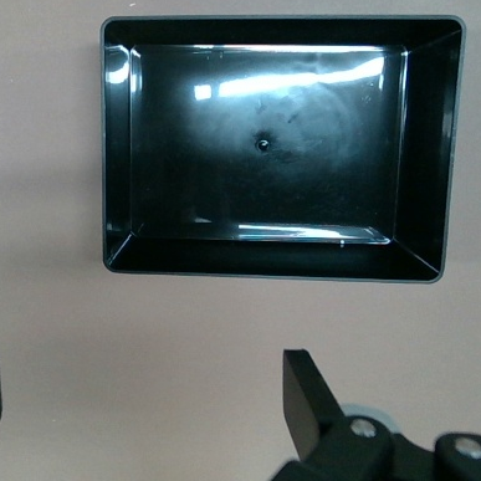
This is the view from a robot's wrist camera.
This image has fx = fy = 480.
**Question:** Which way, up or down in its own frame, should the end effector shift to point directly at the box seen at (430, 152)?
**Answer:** up

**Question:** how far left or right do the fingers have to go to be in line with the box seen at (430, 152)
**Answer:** right: 27.1 cm

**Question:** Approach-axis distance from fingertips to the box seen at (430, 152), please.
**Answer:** 32.1 cm

